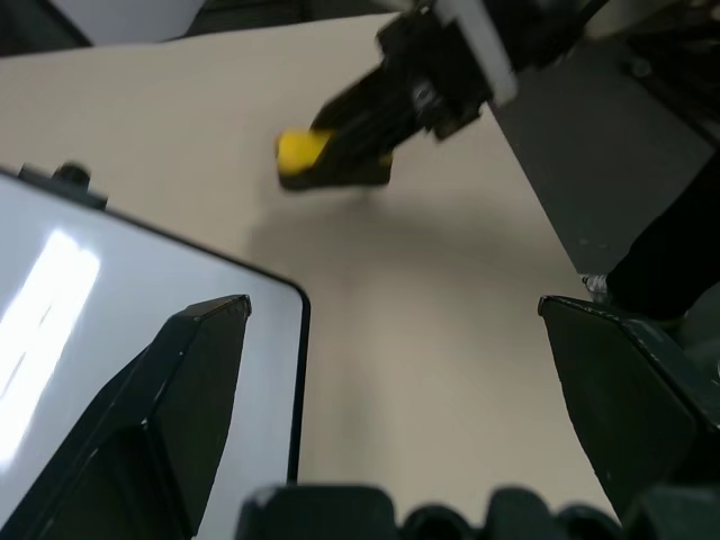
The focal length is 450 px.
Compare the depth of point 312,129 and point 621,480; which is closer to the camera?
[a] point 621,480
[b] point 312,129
a
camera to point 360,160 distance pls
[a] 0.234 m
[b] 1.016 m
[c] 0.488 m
a
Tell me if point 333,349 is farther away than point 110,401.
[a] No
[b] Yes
b
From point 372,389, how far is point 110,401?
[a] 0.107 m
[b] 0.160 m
b
